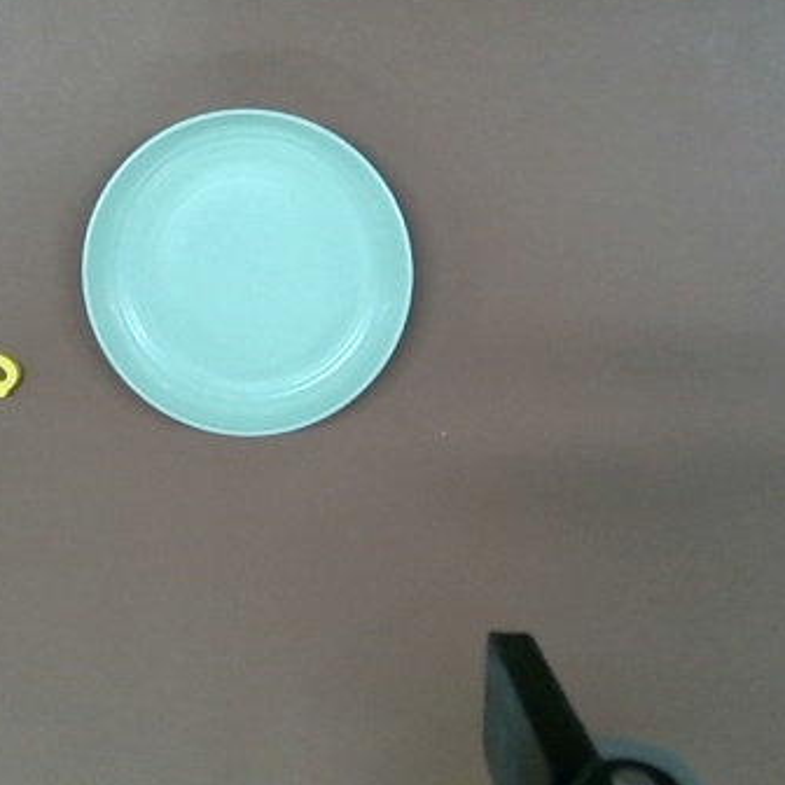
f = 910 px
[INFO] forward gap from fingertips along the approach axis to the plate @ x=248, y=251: 0.407 metres.
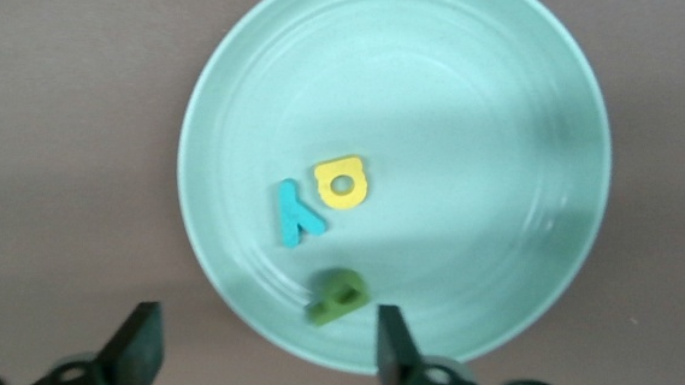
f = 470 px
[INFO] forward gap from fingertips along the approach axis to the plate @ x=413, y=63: 0.074 metres.
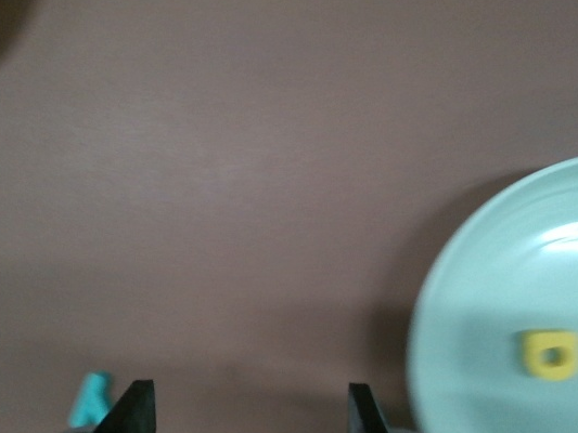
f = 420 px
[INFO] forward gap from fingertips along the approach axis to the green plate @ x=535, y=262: 0.056 metres.
